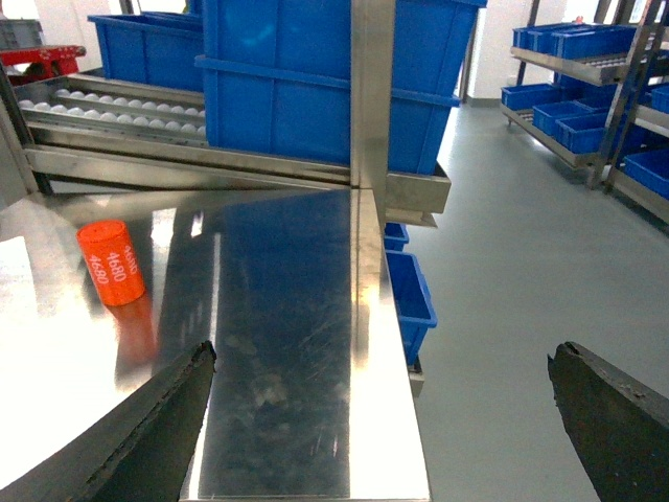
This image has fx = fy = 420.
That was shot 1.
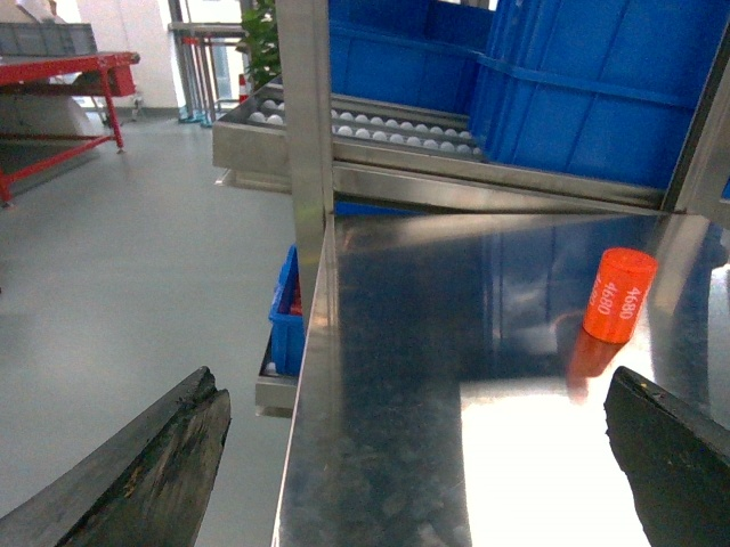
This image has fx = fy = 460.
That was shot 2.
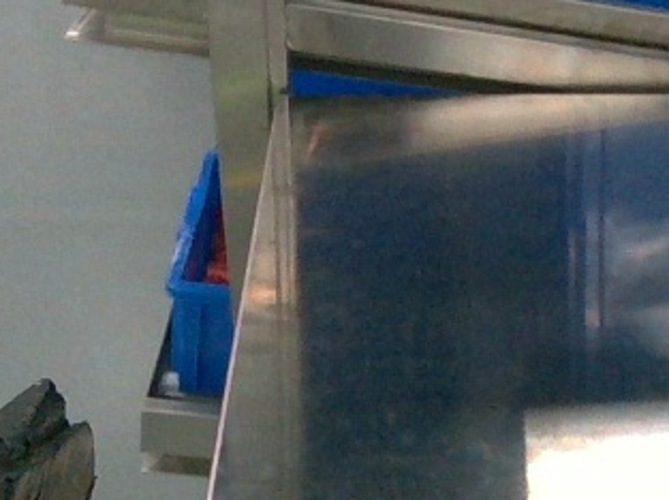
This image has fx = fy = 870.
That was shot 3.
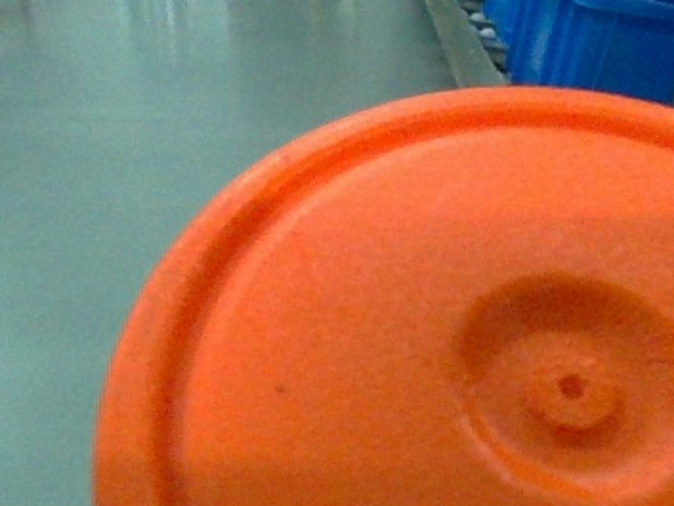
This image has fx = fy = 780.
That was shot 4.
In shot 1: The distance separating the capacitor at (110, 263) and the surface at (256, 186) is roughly 15 inches.
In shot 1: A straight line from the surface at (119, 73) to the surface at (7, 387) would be 43 inches long.
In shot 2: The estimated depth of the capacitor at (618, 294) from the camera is 17 inches.
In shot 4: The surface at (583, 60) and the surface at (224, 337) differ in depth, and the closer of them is the surface at (224, 337).
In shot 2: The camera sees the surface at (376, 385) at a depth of 16 inches.
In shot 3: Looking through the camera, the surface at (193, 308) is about 39 inches away.
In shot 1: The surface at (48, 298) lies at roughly 19 inches from the camera.
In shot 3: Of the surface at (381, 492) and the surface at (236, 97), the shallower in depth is the surface at (381, 492).
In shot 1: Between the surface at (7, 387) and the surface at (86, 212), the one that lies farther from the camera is the surface at (86, 212).
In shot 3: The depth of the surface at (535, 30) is 30 inches.
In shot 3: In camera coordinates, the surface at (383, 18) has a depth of 29 inches.
